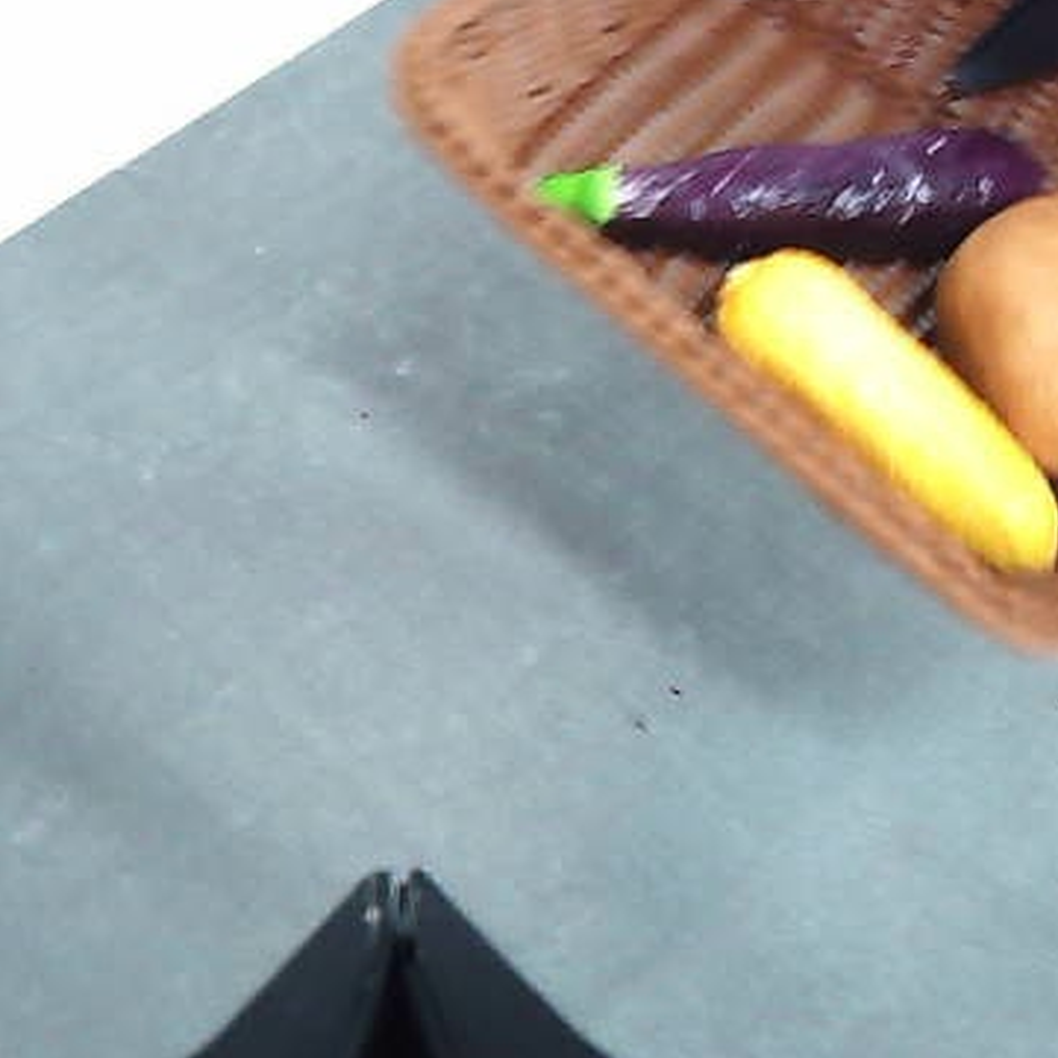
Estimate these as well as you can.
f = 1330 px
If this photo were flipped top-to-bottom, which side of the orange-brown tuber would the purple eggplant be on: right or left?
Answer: Left
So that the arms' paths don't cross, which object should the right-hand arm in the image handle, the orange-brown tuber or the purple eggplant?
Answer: The orange-brown tuber
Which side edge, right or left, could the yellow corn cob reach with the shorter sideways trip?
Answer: Right
